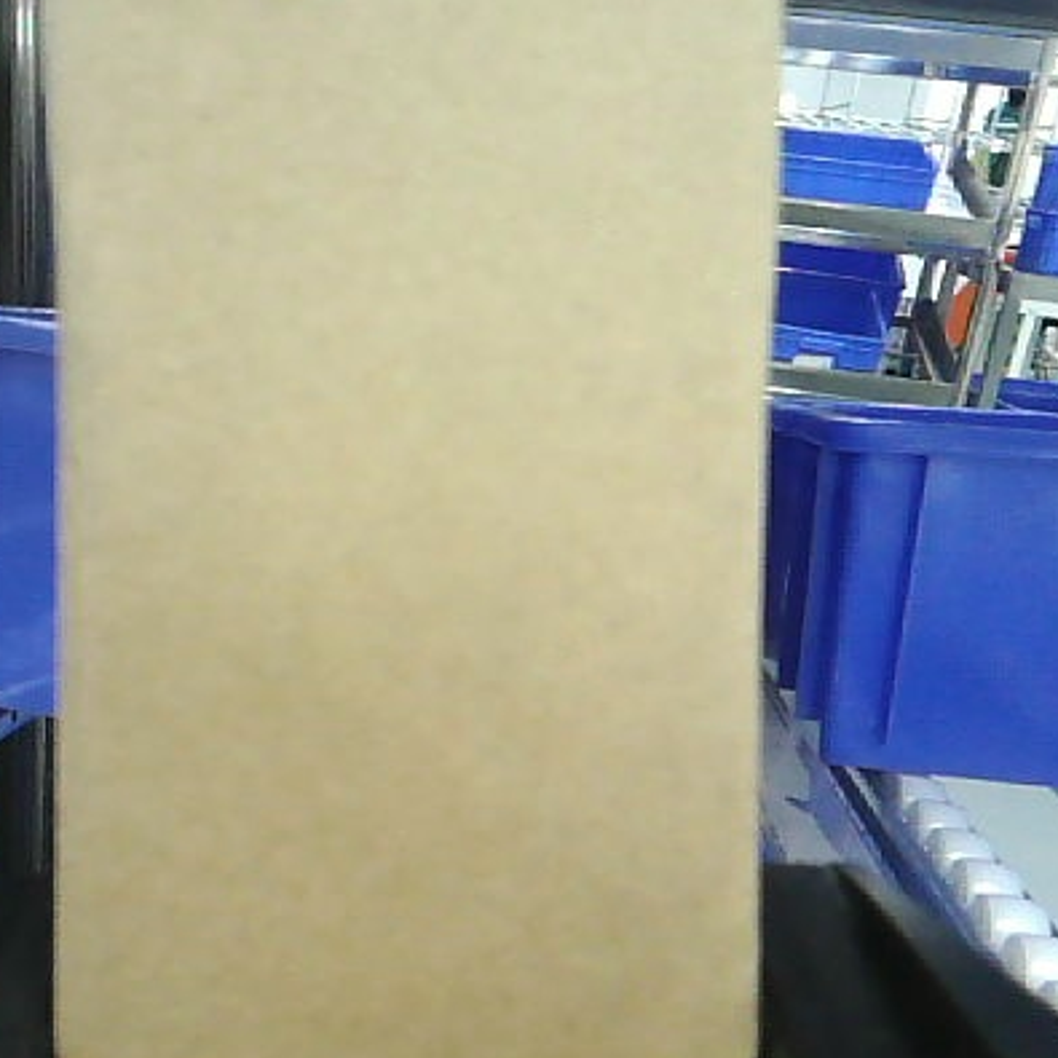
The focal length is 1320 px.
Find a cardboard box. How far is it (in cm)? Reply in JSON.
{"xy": [411, 614], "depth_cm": 8.5}
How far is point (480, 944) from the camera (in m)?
0.09
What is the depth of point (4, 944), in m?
0.10
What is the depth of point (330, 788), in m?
0.09
